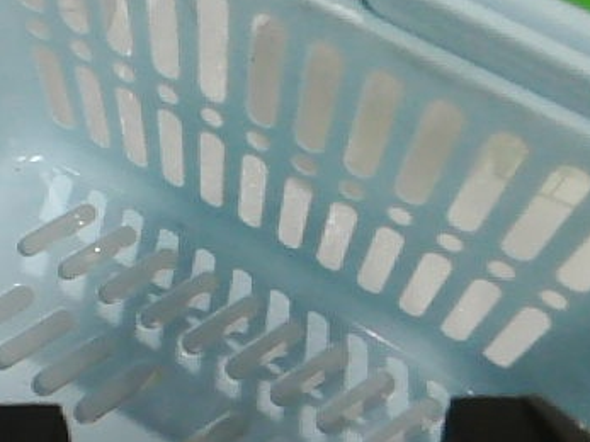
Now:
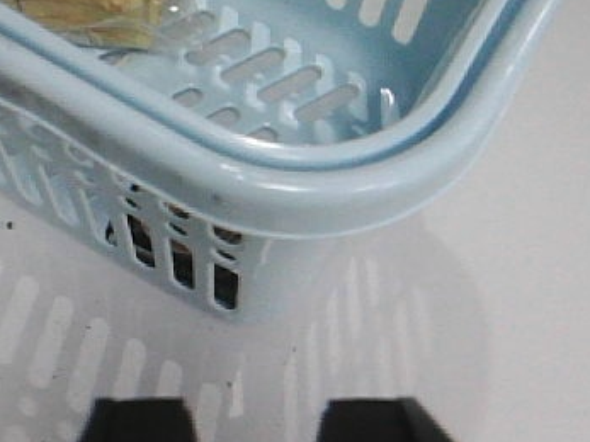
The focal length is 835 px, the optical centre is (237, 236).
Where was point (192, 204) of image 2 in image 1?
out of view
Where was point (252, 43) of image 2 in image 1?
[307, 342]
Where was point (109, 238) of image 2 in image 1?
out of view
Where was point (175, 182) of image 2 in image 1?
out of view
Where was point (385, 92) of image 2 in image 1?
hidden
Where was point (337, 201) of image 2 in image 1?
out of view
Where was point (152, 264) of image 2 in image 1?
out of view
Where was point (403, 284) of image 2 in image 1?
out of view
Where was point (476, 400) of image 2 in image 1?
out of view
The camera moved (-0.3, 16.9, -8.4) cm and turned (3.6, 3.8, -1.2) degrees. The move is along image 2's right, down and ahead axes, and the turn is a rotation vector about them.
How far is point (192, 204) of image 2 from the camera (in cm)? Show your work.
Same point in image 1: out of view, so can't triangulate
Depth by eye ≈ 20.9 cm
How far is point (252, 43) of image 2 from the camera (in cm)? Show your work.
Same point in image 1: (307, 342)
Lens distortion: small
Without the rotation = (307, 342) rotated by (-3.6, -3.8, 1.2) degrees = (249, 396)
Parallax in y = 396 - 43 = 353 px
Pixels from centre = 396 - 236 = 160 px
Depth = (focal length * move down - pixels from centre * move ahead) / parallax = (835 * 16.9 - 160 * (-8.4)) / 353 = (14111.5 - (-1344)) / 353 = 15455.5 / 353 = 43.8 cm
